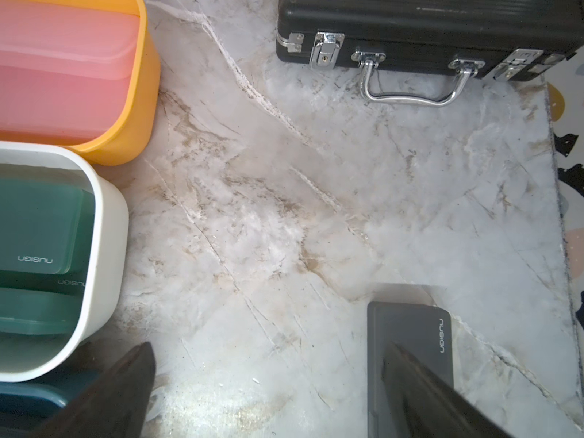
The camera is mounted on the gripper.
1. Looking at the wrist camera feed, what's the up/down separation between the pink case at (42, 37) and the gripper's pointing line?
up by 12.3 centimeters
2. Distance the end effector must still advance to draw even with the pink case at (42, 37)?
~18.8 centimeters
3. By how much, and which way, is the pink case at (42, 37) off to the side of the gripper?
left by 19.7 centimeters
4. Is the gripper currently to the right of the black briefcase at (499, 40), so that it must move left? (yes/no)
no
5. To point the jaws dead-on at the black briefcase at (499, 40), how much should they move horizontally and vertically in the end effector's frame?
right by 21.9 centimeters, up by 12.4 centimeters
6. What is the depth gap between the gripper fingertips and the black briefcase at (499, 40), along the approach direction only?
~22.0 centimeters
